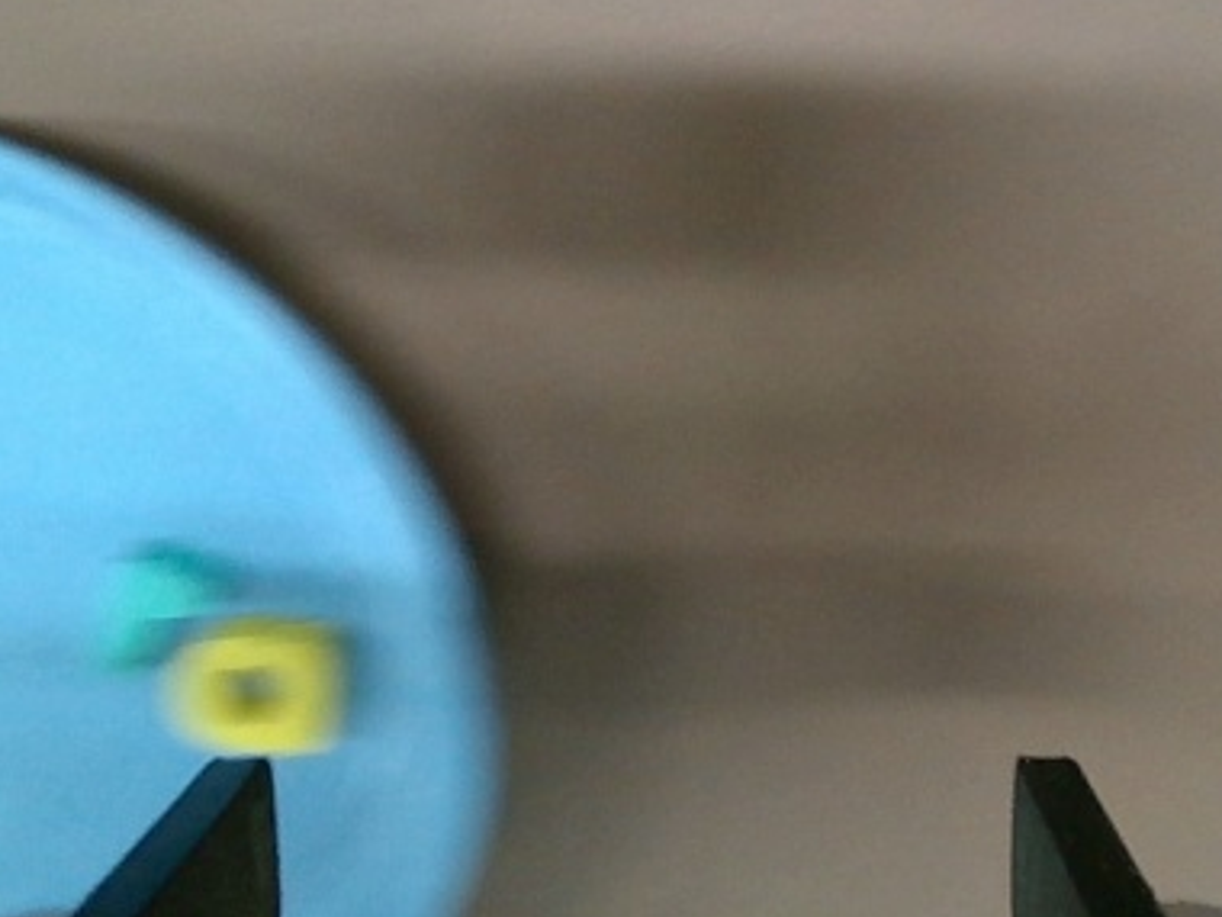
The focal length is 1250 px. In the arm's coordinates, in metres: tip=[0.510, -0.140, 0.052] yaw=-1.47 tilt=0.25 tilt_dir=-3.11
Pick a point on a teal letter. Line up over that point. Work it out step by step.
Teal letter: pixel (165, 593)
Spot straight below the gripper: (673, 554)
Gap right in the picture ≈ -0.088 m
Gap up in the picture ≈ -0.002 m
Picture right, in the arm's axes = (cos(yaw), sin(yaw)) = (cos(-1.47), sin(-1.47)) = (0.101, -0.995)
Picture up, in the arm's axes = (-sin(yaw), cos(yaw)) = (0.995, 0.101)
Move = gap right × picture right + gap up × picture up = -0.088 × (0.101, -0.995) + (-0.002) × (0.995, 0.101) = (-0.011, 0.087) m
Target = tip + move = (0.510, -0.140) + (-0.011, 0.087) = (0.499, -0.053) m
Distance to move = √((-0.011)² + 0.087²) = 0.088 m
Lined up to begin with (within 0.02 m)? 0.088 ≥ 0.02, so no
